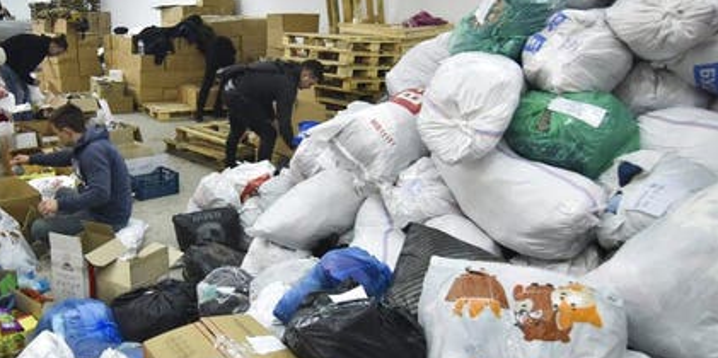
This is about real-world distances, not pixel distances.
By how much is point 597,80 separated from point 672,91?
27 cm

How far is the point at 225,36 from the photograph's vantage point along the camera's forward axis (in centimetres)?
767

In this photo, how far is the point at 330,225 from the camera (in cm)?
268

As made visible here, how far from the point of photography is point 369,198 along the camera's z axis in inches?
105

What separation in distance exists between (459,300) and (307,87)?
360 cm

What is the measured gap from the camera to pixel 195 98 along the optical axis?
25.0ft

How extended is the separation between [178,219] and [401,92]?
1395mm

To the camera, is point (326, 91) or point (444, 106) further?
point (326, 91)

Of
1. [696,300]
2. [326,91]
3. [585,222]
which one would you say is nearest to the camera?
[696,300]

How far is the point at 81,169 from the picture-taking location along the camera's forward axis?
2982mm

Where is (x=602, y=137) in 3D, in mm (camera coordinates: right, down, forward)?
(780, -138, 2078)

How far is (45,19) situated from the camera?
32.0 ft

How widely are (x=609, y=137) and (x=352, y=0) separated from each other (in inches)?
185

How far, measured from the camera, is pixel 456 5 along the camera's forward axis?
19.3 feet

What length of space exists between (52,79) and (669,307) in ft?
30.6

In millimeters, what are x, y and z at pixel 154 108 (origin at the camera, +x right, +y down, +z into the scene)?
(-2633, -910, 7547)

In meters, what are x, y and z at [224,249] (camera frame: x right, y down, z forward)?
(-0.65, 0.34, 2.88)

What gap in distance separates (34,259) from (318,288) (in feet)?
6.15

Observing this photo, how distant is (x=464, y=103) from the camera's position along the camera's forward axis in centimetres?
209

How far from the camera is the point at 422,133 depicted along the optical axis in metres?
2.23

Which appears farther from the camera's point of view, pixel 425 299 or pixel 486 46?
pixel 486 46

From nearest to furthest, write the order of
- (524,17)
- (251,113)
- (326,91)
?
(524,17) → (251,113) → (326,91)

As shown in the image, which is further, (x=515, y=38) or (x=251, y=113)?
(x=251, y=113)
